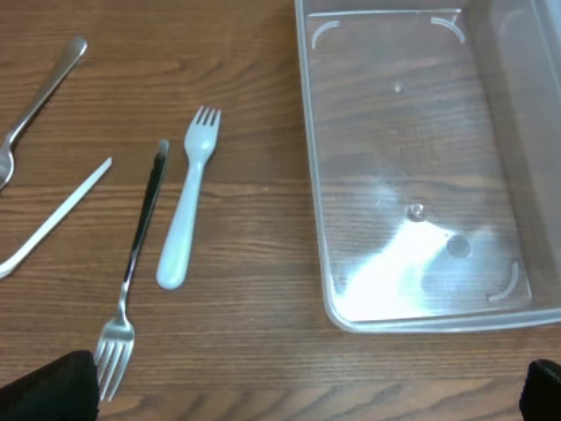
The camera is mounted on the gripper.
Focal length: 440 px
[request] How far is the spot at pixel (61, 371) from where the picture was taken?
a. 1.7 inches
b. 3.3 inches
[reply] b
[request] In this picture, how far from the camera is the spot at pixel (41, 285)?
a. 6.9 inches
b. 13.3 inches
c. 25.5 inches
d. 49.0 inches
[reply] b
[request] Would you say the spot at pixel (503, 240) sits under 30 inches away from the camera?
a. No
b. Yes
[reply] b
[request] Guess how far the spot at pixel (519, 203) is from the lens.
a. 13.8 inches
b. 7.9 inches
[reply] a
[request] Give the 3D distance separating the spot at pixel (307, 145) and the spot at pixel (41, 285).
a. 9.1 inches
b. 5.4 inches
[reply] a
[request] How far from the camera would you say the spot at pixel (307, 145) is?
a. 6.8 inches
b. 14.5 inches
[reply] b
